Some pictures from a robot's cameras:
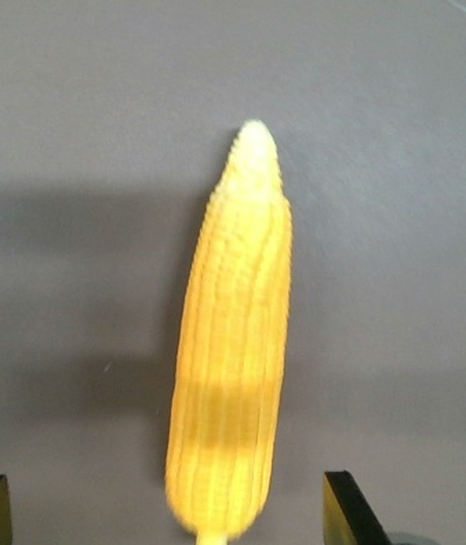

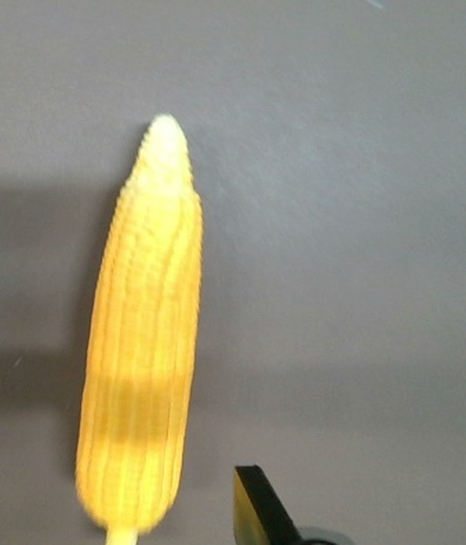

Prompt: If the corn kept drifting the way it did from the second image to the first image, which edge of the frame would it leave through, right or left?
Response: Right

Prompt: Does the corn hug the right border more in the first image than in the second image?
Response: Yes

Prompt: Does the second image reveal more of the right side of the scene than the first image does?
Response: Yes

